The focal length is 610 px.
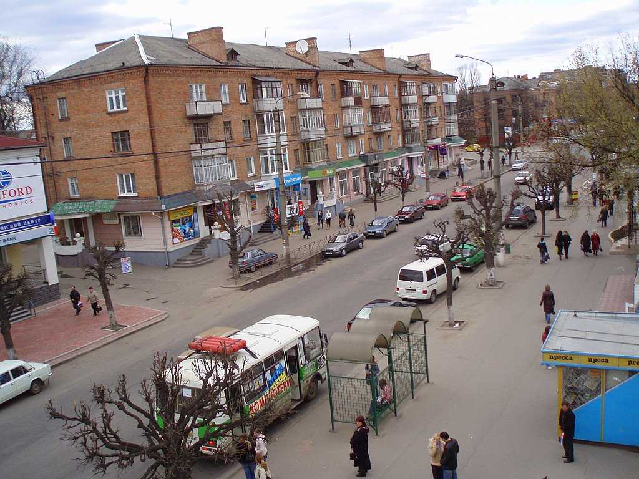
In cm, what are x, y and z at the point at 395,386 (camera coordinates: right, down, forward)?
(183, 355, 1469)

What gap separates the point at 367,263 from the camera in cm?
3303

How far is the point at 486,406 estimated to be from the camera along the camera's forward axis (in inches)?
573

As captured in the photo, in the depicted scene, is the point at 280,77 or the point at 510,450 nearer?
the point at 510,450

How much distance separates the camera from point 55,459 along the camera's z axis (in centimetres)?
1406

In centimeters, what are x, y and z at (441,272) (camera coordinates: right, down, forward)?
(513, 138, 2553)

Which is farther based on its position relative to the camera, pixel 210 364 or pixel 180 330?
pixel 180 330

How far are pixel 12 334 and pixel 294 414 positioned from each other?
15.1 m

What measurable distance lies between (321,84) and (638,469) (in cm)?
4447

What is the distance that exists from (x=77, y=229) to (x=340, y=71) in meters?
26.9

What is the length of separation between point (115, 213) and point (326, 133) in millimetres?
21249

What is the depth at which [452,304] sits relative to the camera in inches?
944

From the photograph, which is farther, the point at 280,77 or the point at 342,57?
the point at 342,57

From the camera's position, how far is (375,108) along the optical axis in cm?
5975

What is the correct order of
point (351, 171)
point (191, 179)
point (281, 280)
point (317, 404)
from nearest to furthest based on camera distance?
point (317, 404) → point (281, 280) → point (191, 179) → point (351, 171)

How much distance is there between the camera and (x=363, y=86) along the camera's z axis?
58.1 m

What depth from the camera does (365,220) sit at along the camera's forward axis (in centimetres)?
4691

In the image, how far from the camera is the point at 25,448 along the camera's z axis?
14773mm

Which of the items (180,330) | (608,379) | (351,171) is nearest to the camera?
(608,379)

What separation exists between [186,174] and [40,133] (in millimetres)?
10492

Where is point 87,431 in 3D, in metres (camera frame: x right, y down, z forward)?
(-3.29, 2.73, 8.60)

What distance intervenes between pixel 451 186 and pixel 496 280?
3800cm

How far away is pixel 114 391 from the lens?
1764cm
